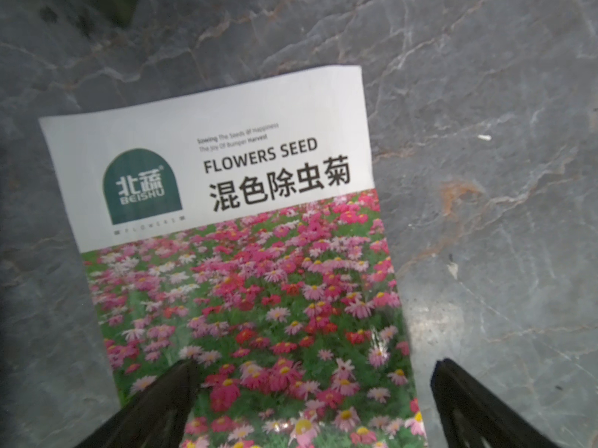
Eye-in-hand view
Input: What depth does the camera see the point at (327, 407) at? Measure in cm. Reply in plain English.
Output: Roughly 10.0 centimetres.
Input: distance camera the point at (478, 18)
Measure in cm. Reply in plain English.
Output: About 9.8 centimetres.
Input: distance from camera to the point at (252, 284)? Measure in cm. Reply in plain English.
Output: About 9.6 centimetres.
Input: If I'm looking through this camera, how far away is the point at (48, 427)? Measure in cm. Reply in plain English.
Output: Roughly 9.5 centimetres from the viewpoint.
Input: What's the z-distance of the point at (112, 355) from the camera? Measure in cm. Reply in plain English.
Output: 9.5 centimetres or so.
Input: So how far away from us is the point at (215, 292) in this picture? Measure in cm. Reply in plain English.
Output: About 9.5 centimetres.
